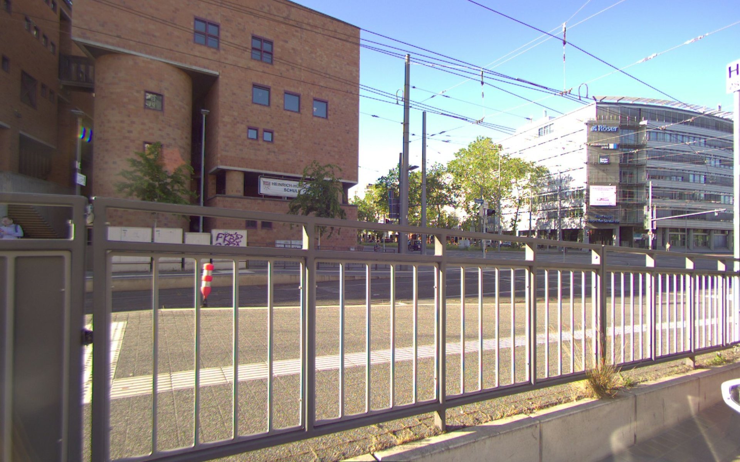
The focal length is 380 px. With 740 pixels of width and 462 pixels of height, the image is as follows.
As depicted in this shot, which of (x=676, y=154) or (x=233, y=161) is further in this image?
(x=676, y=154)

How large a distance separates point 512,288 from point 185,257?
10400mm

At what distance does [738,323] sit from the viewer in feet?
13.6

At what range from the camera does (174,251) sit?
12.5 metres

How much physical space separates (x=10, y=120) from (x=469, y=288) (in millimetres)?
32744

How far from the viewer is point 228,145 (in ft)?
92.9

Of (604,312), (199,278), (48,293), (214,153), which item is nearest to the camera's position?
(604,312)

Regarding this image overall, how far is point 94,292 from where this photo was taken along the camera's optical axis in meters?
8.86

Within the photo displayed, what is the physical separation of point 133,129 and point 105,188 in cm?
410

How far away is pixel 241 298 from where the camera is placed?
8.32 meters

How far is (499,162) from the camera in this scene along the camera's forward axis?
65116 mm

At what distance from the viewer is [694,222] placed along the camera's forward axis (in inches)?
2727

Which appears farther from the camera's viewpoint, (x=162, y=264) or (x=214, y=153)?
(x=214, y=153)

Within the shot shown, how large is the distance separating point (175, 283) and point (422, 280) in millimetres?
7091

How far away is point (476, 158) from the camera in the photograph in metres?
66.2

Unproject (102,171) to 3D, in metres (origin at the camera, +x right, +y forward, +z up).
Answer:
(-17.75, 24.92, 3.93)

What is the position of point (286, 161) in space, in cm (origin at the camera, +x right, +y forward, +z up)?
(-699, 3085, 569)

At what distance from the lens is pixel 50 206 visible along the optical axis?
27668 mm

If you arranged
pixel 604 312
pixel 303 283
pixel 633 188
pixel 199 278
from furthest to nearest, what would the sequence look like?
pixel 633 188
pixel 303 283
pixel 199 278
pixel 604 312

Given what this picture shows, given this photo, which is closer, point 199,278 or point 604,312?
point 604,312

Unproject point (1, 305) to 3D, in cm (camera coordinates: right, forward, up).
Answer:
(-696, 711, -129)

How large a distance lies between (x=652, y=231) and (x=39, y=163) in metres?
87.1

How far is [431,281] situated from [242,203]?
2082 cm
